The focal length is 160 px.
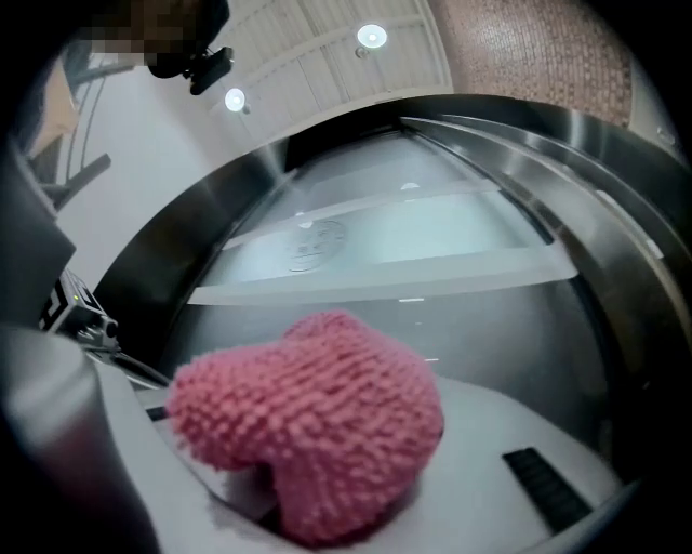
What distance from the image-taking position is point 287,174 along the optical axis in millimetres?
852

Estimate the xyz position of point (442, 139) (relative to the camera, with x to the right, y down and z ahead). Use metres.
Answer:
(0.367, -0.520, 0.451)

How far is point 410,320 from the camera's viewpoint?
0.138 m

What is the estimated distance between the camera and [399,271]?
176mm

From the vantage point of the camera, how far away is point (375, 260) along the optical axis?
0.200 metres

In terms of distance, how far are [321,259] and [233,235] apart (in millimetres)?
433

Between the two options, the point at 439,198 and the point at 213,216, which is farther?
the point at 213,216

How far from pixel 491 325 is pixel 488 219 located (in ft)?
0.513

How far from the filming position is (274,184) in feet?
2.547

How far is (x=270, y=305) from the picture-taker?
0.698 feet

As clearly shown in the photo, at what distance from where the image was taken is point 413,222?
221mm

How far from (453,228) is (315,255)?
0.201 meters

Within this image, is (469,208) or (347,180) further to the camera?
(347,180)

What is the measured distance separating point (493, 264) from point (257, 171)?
989 millimetres

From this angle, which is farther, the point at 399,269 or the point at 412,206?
the point at 412,206

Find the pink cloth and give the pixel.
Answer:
[309, 421]

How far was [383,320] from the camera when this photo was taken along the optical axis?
0.148 metres

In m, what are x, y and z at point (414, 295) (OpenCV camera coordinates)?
(0.068, 0.019, 0.152)
